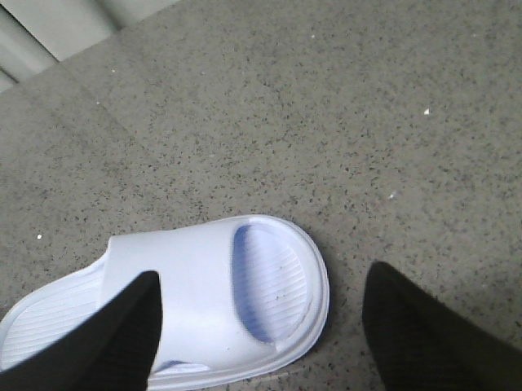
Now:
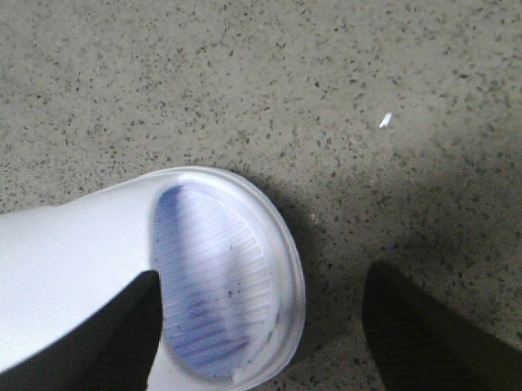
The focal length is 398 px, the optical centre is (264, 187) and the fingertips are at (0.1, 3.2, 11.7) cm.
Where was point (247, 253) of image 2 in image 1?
[291, 270]
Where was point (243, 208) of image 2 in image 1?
[292, 240]
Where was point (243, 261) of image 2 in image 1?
[288, 275]
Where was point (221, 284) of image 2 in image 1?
[272, 292]
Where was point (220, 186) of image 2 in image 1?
[278, 225]
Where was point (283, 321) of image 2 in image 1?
[313, 310]
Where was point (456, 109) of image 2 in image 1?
[439, 190]
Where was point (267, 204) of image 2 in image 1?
[309, 240]
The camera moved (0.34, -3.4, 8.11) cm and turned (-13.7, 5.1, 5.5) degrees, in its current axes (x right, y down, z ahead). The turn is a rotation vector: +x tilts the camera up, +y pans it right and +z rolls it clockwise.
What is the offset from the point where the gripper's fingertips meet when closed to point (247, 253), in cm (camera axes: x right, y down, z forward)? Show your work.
Match in image 1: (291, 270)
Lens distortion: small
Corrected for the turn = (291, 270) rotated by (13.7, -5.1, -5.5) degrees = (258, 172)
Shift in y = 172 - 253 = -81 px
Pixels from centre = 172 - 187 = -15 px
Depth = (focal length * move down - pixels from centre * move ahead) / shift = (398 * (-3.4) - (-15) * 8.11) / (-81) = (-1353.2 - (-121.65)) / (-81) = -1231.55 / (-81) = 15.2 cm
Right of the camera = (x - centre x) * depth / focal length = (247 - 264) * 15.2 / 398 = -0.6 cm
Down from the camera = (y - centre y) * depth / focal length = (253 - 187) * 15.2 / 398 = 2.5 cm
Offset = (right, down, depth) - fingertips = (-0.6, 2.5, 15.2) - (0.1, 3.2, 11.7) = (-0.7, -0.7, 3.5) cm
Between the fingers? no
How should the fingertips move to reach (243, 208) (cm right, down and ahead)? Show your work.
Match in image 1: (292, 240)
Lens distortion: small
Corrected for the turn = (292, 240) rotated by (13.7, -5.1, -5.5) degrees = (257, 143)
Shift in y = 143 - 208 = -65 px
Pixels from centre = 143 - 187 = -44 px
Depth = (focal length * move down - pixels from centre * move ahead) / shift = (398 * (-3.4) - (-44) * 8.11) / (-65) = (-1353.2 - (-356.84)) / (-65) = -996.36 / (-65) = 15.3 cm
Right of the camera = (x - centre x) * depth / focal length = (243 - 264) * 15.3 / 398 = -0.8 cm
Down from the camera = (y - centre y) * depth / focal length = (208 - 187) * 15.3 / 398 = 0.8 cm
Offset = (right, down, depth) - fingertips = (-0.8, 0.8, 15.3) - (0.1, 3.2, 11.7) = (-0.9, -2.4, 3.6) cm
Between the fingers? no
